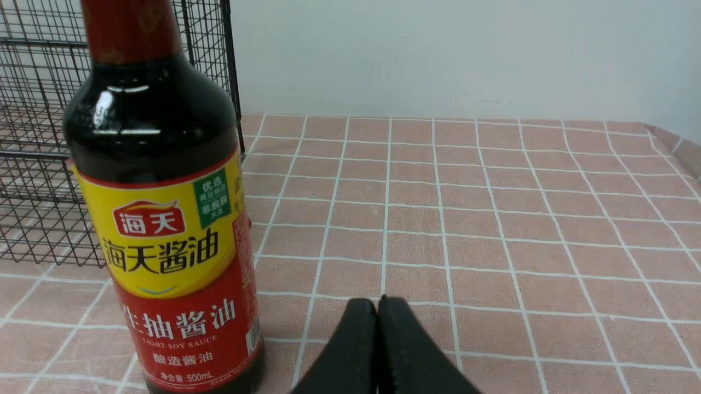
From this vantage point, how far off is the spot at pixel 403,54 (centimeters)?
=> 57.1
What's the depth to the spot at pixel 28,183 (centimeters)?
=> 47.2
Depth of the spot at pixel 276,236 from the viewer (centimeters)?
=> 41.8
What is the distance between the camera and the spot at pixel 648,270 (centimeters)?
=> 38.8
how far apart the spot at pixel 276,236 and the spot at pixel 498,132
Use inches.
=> 12.0
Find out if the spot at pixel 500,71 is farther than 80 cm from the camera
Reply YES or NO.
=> NO
